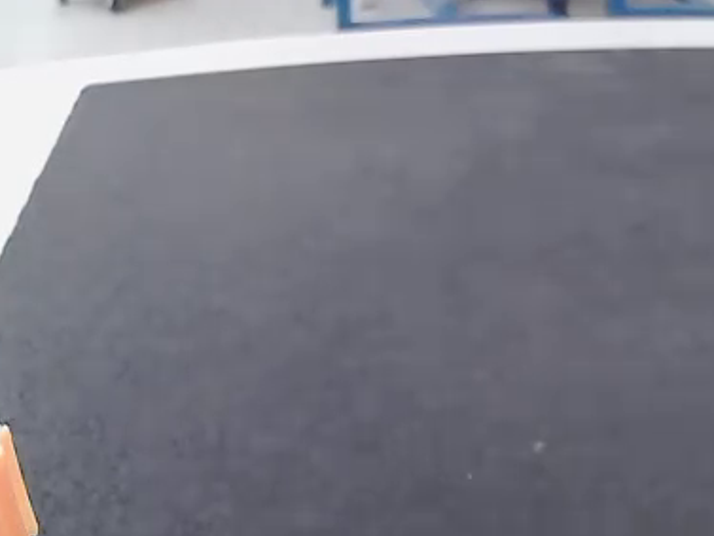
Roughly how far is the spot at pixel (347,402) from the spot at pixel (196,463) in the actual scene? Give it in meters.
About 0.079 m.

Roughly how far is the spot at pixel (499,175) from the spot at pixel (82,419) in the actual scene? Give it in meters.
About 0.353 m.

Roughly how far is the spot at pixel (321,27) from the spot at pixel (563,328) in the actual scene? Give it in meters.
About 3.622 m.

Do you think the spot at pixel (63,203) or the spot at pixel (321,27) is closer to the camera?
The spot at pixel (63,203) is closest.

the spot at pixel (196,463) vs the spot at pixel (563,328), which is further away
The spot at pixel (563,328) is deeper.

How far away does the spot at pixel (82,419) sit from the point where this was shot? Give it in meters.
It's about 0.475 m away.

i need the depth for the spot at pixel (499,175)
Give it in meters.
I'd estimate 0.710 m.

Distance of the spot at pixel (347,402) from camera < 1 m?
yes

